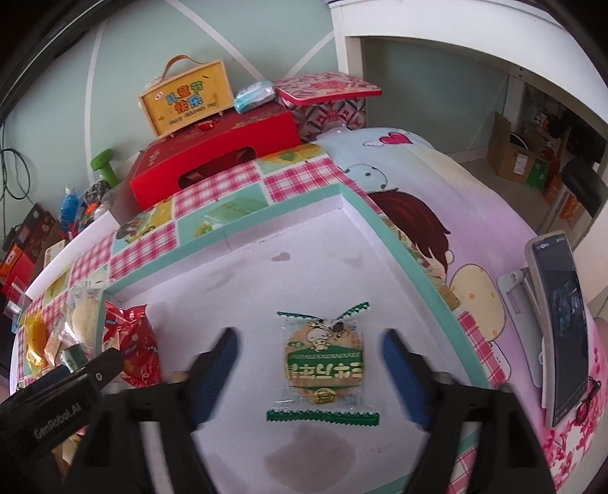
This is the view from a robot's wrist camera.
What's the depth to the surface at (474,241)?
7.2in
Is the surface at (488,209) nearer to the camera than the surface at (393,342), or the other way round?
the surface at (393,342)
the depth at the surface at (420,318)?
6.0in
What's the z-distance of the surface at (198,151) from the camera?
13.5in
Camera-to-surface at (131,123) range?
15.4in
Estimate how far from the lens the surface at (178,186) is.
14.1in
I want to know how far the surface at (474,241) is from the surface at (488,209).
2.5in
